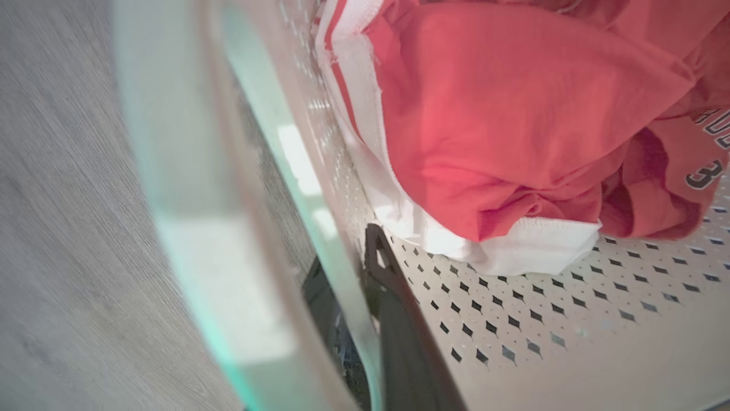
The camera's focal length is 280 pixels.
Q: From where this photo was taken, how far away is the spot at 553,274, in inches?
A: 6.6 in
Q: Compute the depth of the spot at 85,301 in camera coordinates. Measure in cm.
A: 39.0 cm
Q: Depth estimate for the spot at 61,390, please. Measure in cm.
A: 45.3 cm
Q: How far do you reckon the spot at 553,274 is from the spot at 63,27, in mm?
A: 502 mm
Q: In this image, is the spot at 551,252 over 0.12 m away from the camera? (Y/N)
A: Y
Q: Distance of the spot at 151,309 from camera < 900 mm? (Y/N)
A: Y
